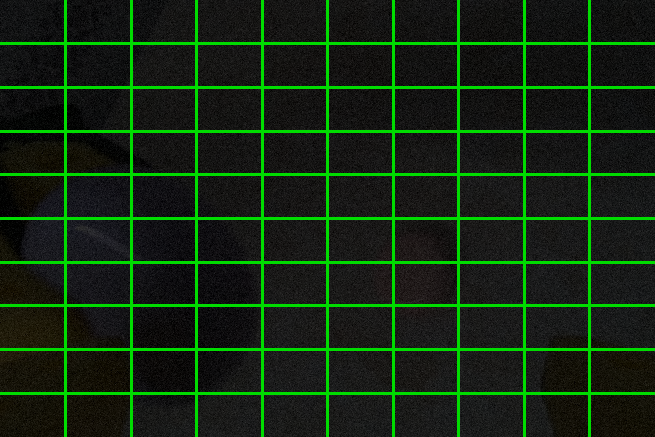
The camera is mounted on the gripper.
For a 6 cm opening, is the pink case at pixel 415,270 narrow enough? yes
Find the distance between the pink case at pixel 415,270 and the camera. roughly 29.9 cm
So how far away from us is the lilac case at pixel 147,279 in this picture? roughly 8.7 cm
